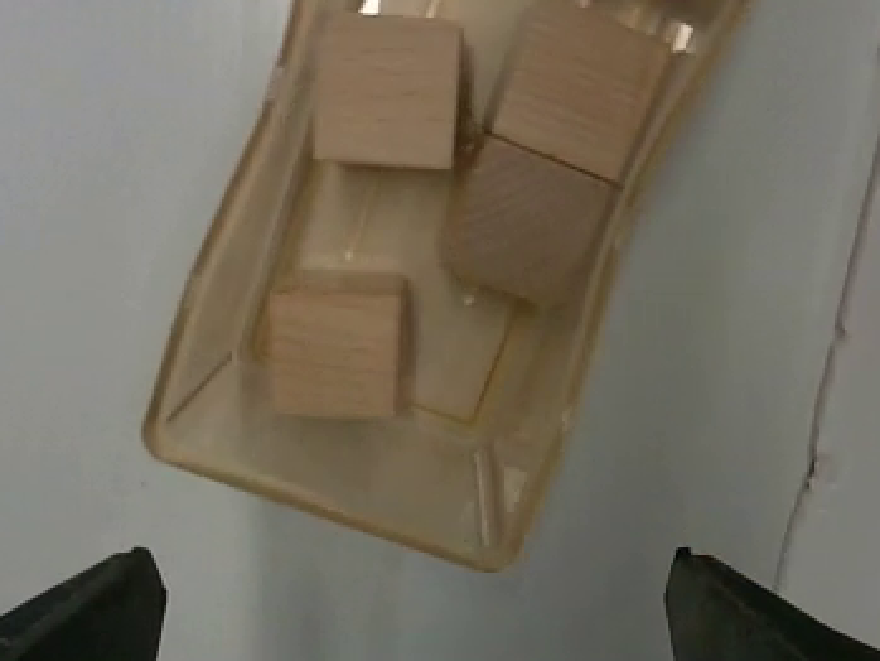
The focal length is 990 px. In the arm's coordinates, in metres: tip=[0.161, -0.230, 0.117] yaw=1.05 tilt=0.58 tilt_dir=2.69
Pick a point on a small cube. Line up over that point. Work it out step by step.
Small cube: at (384, 66)
Going straight down, the gripper lands at: (444, 397)
Gap right in the image ≈ -0.010 m
Gap up in the image ≈ 0.078 m
Image right, in the arm's axes = (cos(yaw), sin(yaw)) = (cos(1.05), sin(1.05)) = (0.498, 0.867)
Image up, in the arm's axes = (-sin(yaw), cos(yaw)) = (-0.867, 0.498)
Move = gap right · image right + gap up · image up = -0.010 · (0.498, 0.867) + 0.078 · (-0.867, 0.498) = (-0.073, 0.030) m
Goal = tip + move = (0.161, -0.230) + (-0.073, 0.030) = (0.088, -0.200) m
Distance to move = √((-0.073)² + 0.030²) = 0.079 m
Already lined up (within 0.02 m)? 0.079 ≥ 0.02, so no
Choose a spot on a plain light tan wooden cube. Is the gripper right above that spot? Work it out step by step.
Plain light tan wooden cube: at (530, 213)
Going straight down, the gripper lands at: (444, 397)
Gap right in the image ≈ 0.021 m
Gap up in the image ≈ 0.049 m
Image right, in the arm's axes = (cos(yaw), sin(yaw)) = (cos(1.05), sin(1.05)) = (0.498, 0.867)
Image up, in the arm's axes = (-sin(yaw), cos(yaw)) = (-0.867, 0.498)
Move = gap right · image right + gap up · image up = 0.021 · (0.498, 0.867) + 0.049 · (-0.867, 0.498) = (-0.032, 0.043) m
Goal = tip + move = (0.161, -0.230) + (-0.032, 0.043) = (0.129, -0.187) m
Distance to move = √((-0.032)² + 0.043²) = 0.054 m
Lined up (within 0.02 m)? 0.054 ≥ 0.02, so no
